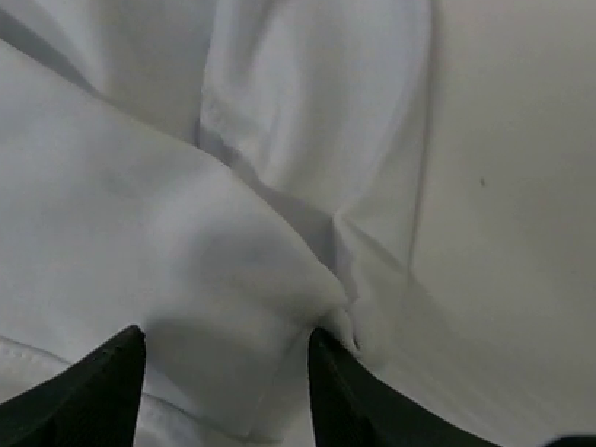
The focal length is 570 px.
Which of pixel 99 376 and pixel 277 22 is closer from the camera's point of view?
pixel 99 376

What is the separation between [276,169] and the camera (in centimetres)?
14.9

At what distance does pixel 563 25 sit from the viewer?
149mm

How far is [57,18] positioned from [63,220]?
0.048 meters

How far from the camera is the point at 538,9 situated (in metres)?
0.149

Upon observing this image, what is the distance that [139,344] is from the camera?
5.29 inches

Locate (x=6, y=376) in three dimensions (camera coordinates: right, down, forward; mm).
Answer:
(-77, 40, 141)

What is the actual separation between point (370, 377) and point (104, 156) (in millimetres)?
80

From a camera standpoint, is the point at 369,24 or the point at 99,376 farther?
the point at 369,24

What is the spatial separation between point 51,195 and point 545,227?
128mm

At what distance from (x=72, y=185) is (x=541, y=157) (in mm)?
119

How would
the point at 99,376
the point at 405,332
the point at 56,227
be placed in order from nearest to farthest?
1. the point at 99,376
2. the point at 56,227
3. the point at 405,332

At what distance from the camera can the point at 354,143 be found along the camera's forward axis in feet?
0.502

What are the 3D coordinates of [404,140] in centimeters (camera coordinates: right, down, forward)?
(2.7, -2.1, 15.1)

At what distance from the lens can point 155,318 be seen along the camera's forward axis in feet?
0.488

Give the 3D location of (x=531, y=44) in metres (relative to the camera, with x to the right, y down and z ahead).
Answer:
(0.058, -0.044, 0.150)

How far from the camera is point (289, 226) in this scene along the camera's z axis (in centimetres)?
14.6

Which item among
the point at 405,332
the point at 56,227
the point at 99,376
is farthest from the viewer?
the point at 405,332

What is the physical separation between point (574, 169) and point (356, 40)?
6.6 cm

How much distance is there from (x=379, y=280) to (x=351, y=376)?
0.179ft

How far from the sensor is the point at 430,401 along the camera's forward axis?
0.170m

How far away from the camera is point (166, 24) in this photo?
145mm
